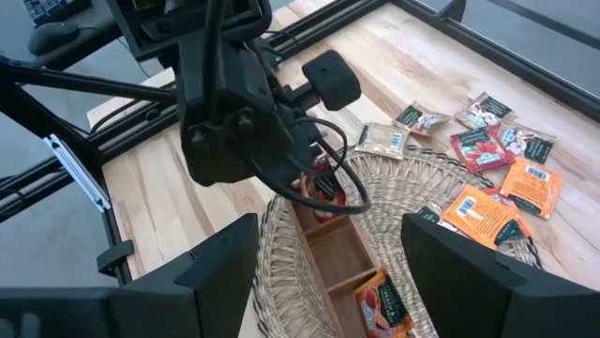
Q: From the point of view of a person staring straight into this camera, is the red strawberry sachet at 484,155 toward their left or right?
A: left
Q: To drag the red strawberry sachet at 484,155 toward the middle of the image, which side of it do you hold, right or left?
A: left
